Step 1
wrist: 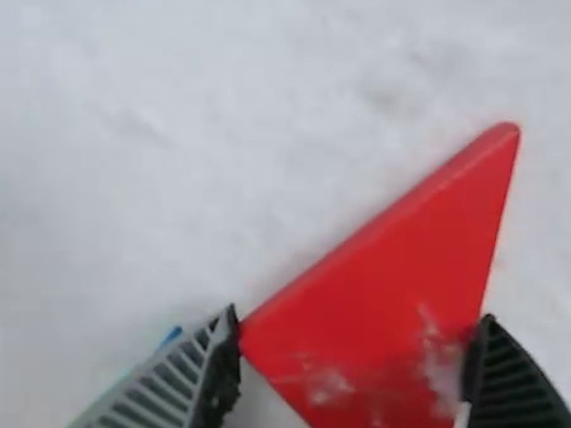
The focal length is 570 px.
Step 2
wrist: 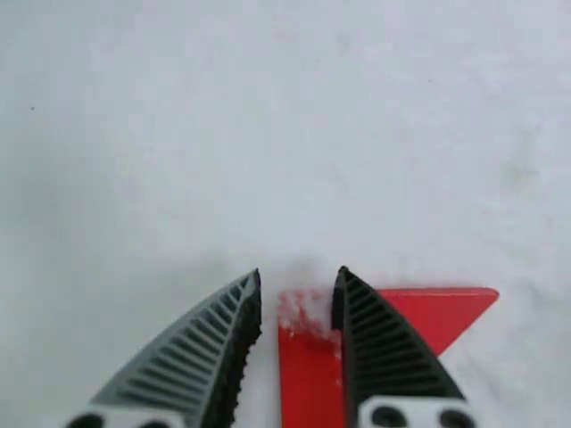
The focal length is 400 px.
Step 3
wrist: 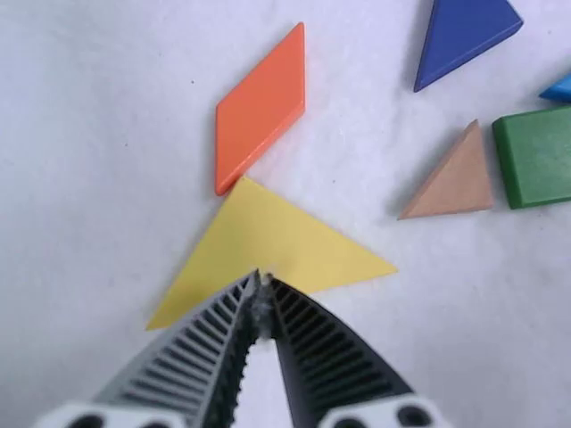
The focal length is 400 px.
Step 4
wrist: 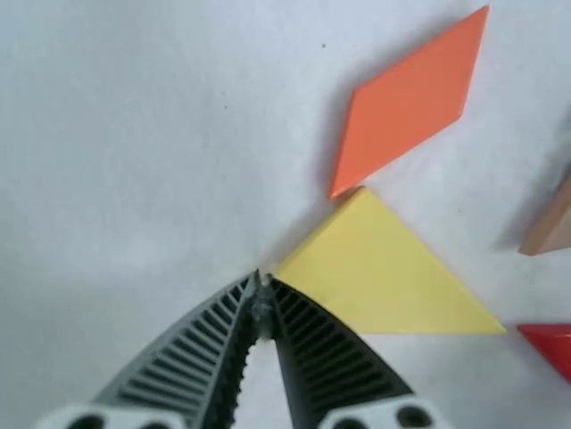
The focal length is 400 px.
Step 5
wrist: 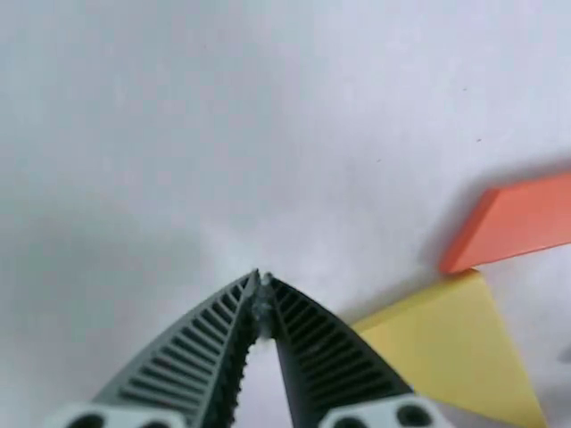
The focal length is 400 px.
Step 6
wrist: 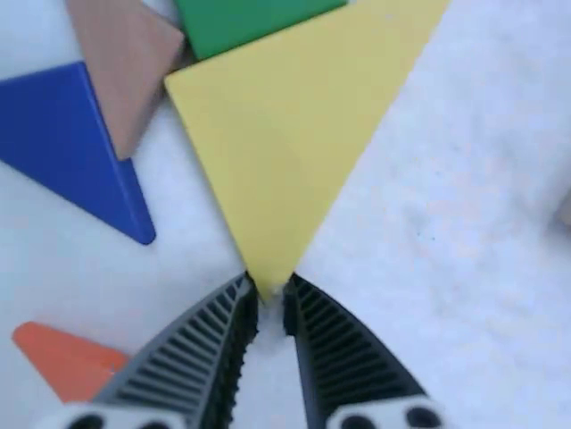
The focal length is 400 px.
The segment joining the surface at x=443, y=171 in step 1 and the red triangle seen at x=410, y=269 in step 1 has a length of 20 millimetres.
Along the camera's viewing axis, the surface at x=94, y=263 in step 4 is 139 millimetres out.
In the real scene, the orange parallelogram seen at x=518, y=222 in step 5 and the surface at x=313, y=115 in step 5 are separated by 80 millimetres, point to point.
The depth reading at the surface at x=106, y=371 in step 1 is 134 millimetres.
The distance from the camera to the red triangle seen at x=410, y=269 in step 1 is 113 millimetres.
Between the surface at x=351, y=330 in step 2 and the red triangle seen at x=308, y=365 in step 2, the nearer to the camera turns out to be the surface at x=351, y=330 in step 2.
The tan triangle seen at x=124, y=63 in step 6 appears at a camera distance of 95 millimetres.
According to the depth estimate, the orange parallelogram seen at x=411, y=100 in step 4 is 124 millimetres from the camera.
